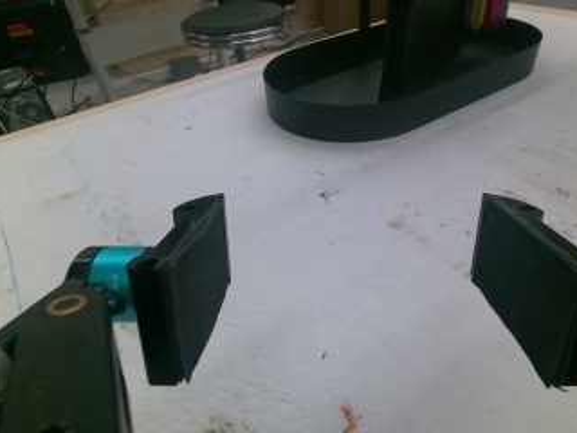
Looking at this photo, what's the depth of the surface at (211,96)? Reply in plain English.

Around 395 millimetres.

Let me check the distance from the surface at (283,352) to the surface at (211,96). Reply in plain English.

I get 297 millimetres.

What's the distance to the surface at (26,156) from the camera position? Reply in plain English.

338 millimetres, roughly.

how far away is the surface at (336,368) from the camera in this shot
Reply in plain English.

Its depth is about 160 millimetres.

